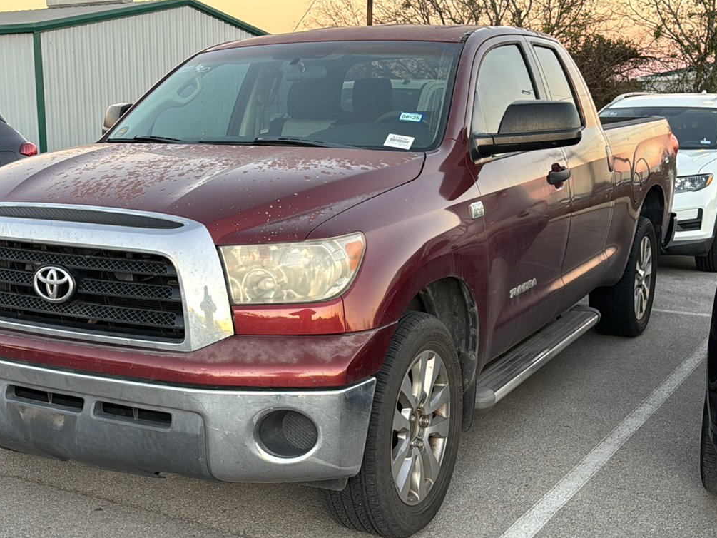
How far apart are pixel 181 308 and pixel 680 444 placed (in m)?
2.76

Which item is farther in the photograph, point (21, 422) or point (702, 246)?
point (702, 246)

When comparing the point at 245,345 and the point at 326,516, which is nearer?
the point at 245,345

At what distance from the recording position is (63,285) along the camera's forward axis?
3215 millimetres

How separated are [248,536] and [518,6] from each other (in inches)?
1403

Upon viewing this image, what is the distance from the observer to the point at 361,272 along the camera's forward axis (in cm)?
322

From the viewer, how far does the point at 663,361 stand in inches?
250

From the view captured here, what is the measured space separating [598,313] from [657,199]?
1.44m

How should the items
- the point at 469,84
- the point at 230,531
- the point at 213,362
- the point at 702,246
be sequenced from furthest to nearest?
the point at 702,246 → the point at 469,84 → the point at 230,531 → the point at 213,362

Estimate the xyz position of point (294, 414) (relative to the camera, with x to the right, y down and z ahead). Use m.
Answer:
(-0.21, 0.47, 3.15)

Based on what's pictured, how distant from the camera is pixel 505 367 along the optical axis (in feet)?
15.4

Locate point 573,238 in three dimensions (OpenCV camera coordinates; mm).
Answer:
(1121, -158, 5238)

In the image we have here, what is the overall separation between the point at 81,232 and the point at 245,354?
2.24 feet

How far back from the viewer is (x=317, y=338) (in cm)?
312

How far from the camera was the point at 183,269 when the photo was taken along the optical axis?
3.05 metres

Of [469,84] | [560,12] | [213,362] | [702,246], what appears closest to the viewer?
[213,362]

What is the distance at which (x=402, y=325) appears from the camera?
3.43 m

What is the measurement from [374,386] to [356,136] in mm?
1366

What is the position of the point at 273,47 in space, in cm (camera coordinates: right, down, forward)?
(-43, -112, 495)

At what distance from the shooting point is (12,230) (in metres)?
3.27

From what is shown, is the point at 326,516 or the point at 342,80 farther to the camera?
the point at 342,80

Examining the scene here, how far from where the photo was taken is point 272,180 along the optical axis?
137 inches

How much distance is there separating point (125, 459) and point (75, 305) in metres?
0.54
